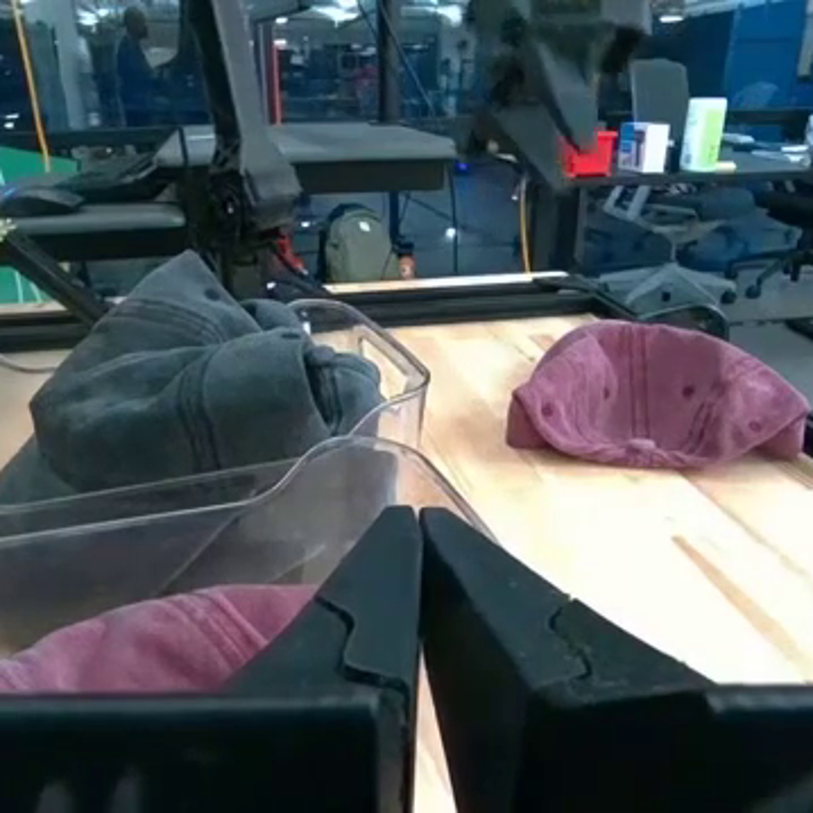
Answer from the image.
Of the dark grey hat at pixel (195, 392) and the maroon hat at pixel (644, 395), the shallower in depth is the dark grey hat.
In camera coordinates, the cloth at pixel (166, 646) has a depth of 9.9 inches.
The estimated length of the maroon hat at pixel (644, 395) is 7.0 inches.
